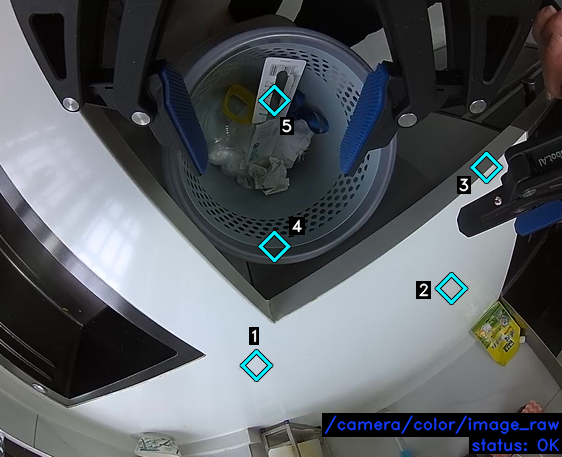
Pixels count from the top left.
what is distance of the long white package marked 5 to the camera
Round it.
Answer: 32 cm
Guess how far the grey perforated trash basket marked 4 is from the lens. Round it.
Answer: 32 cm
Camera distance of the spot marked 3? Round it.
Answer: 25 cm
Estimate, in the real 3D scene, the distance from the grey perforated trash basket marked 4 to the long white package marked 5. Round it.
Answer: 19 cm
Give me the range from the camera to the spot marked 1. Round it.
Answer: 31 cm
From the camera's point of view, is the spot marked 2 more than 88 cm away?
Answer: No
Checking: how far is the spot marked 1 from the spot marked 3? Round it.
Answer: 41 cm
